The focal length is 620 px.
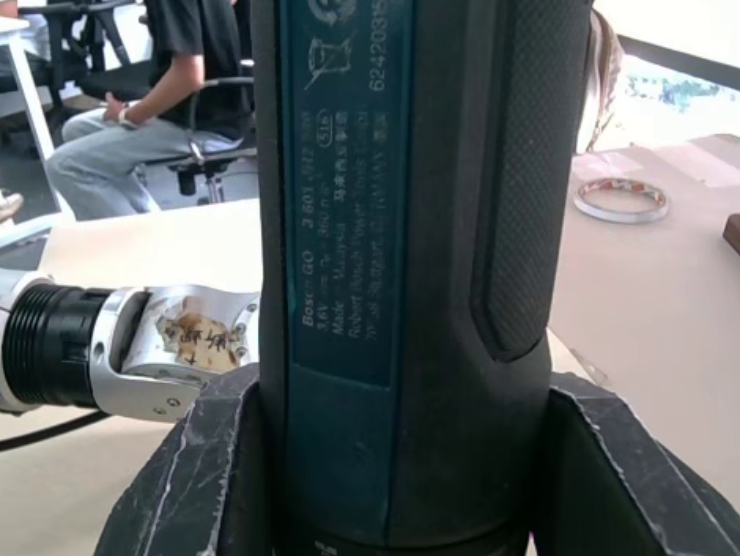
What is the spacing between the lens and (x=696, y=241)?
56.0cm

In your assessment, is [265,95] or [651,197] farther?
[651,197]

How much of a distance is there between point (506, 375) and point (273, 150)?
0.116ft

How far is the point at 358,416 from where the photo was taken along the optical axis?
0.07 meters

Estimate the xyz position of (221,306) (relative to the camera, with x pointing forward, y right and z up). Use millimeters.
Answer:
(286, -69, -13)

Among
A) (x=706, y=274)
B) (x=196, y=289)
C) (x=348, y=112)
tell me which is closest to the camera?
(x=348, y=112)

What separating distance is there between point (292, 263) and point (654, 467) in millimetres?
44

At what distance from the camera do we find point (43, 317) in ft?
0.95

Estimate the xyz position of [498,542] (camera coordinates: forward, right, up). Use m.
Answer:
(0.078, 0.016, -0.034)

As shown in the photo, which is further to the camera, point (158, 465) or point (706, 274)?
point (706, 274)

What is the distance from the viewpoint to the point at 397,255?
0.206 feet

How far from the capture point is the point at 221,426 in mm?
72

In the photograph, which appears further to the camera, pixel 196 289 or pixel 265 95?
pixel 196 289

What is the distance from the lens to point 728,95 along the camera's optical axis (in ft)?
2.91

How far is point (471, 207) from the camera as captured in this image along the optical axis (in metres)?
0.06

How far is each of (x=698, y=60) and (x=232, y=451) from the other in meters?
1.02

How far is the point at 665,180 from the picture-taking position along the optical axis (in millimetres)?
670

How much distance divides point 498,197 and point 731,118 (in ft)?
3.33

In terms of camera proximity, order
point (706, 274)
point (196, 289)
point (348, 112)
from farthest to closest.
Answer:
point (706, 274), point (196, 289), point (348, 112)

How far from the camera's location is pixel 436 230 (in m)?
0.06

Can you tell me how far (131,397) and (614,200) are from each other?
51.9 centimetres

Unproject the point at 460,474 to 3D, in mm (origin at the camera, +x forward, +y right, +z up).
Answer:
(71, 11, -23)
